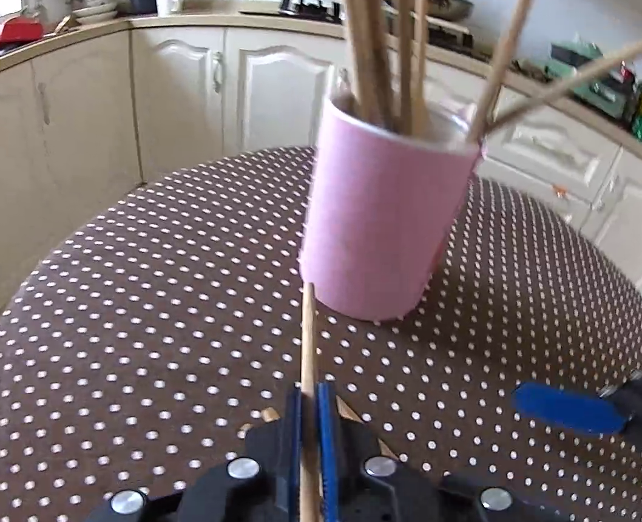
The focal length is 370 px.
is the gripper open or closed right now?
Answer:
it's closed around a thin wooden stick.
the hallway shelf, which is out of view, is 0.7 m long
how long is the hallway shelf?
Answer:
the hallway shelf is 0.7 m long.
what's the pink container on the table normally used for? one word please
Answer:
holding
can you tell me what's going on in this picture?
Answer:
a gripper with blue-lined jaws is holding a wooden stick over a brown polka dot table, with a pink cup of wooden sticks in front of it and white kitchen cabinets behind.
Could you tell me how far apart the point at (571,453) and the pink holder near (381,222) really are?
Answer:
About 170 mm.
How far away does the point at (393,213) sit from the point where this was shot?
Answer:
Depth: 166 mm.
